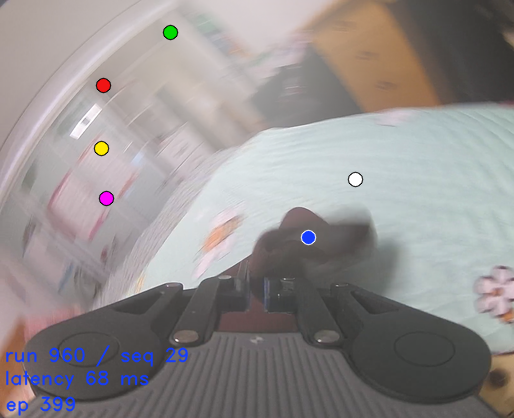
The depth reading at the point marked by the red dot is 203 cm.
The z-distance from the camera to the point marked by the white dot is 21 cm.
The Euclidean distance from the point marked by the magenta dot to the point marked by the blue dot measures 239 cm.
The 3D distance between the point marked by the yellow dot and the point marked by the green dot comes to 152 cm.
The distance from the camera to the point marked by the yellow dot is 190 cm.
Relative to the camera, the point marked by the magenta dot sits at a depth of 198 cm.
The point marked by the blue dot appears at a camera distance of 12 cm.
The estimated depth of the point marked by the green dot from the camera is 205 cm.
